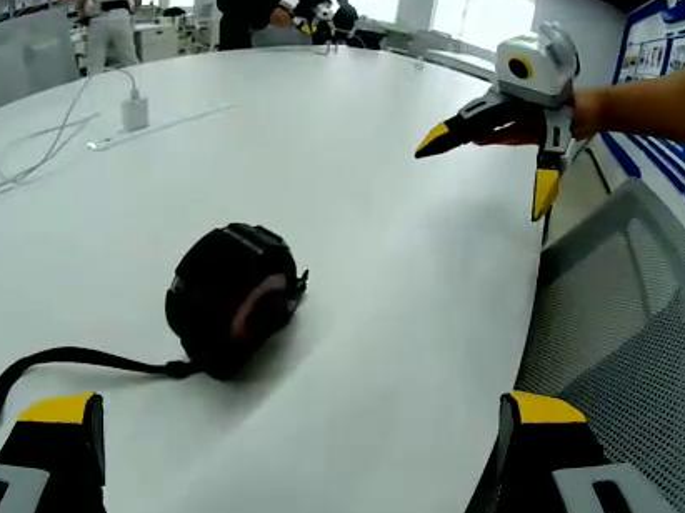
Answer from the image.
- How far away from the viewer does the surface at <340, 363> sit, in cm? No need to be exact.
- 24 centimeters
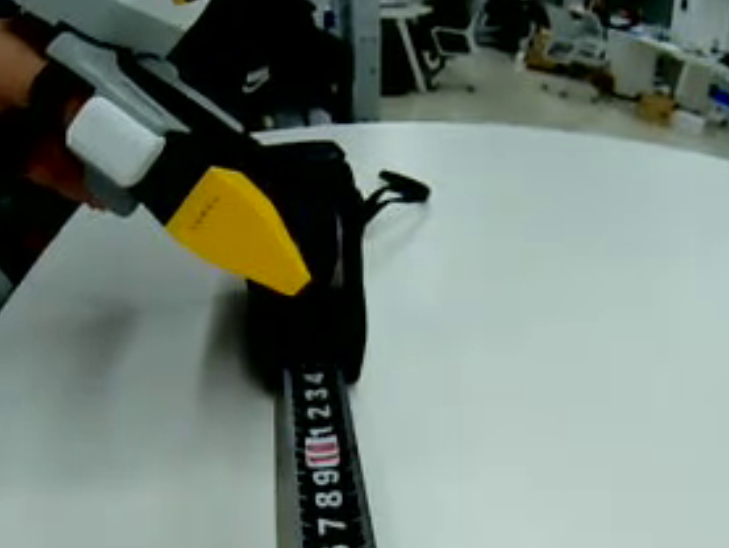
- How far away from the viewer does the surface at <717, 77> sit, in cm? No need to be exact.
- 356 centimeters
